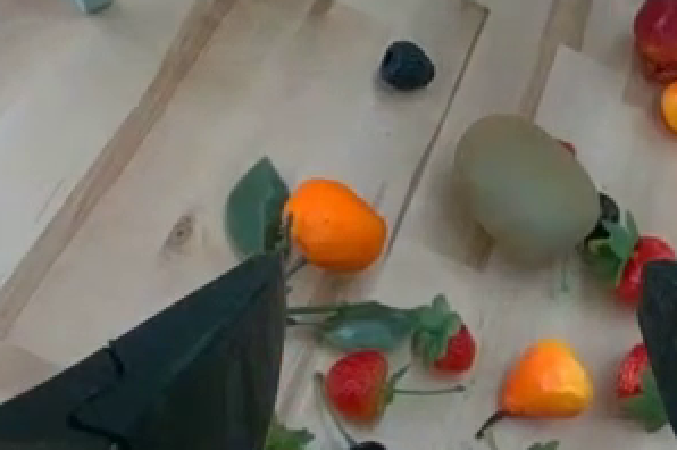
If the two vertical halves of the frame changed places, would the brown kiwi be found to the right of the centre line?
No

If the orange fruit at (337,223) and the brown kiwi were swept leftward together in the camera's view, which of the orange fruit at (337,223) or the brown kiwi would be at the back, liable to be bumped from behind?
The brown kiwi

